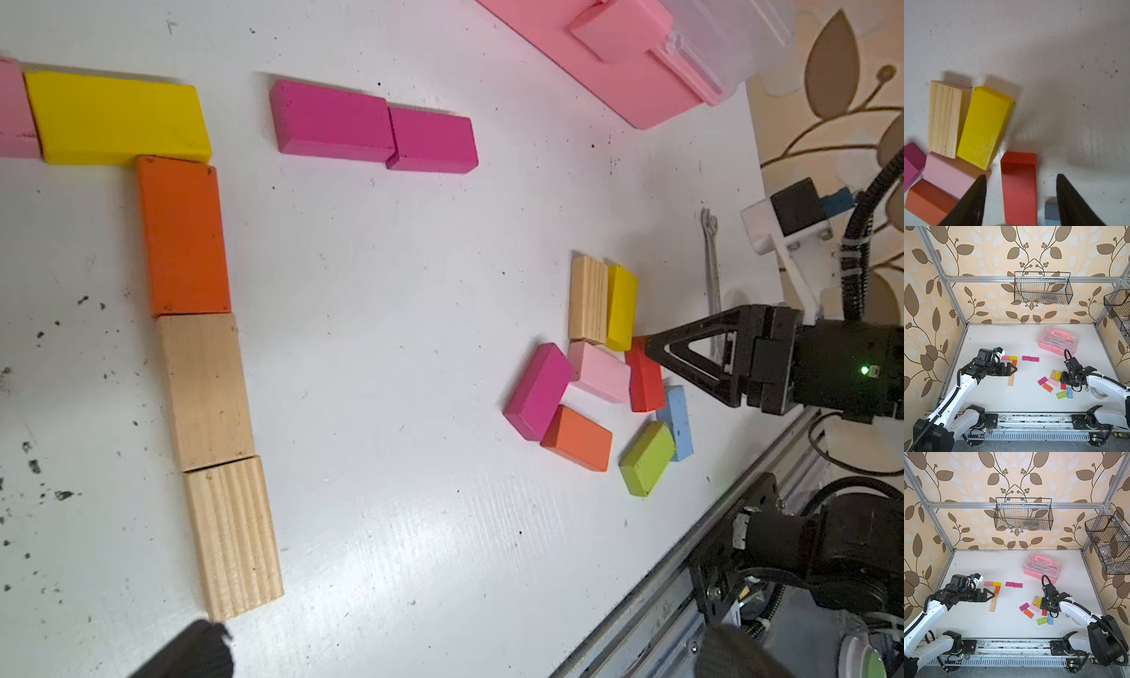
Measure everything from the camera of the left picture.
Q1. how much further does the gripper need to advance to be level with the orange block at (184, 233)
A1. 0.142 m

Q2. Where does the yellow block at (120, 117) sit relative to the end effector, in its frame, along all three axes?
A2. Left 0.136 m, then up 0.085 m, then forward 0.151 m

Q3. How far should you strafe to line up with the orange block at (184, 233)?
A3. Left 0.117 m

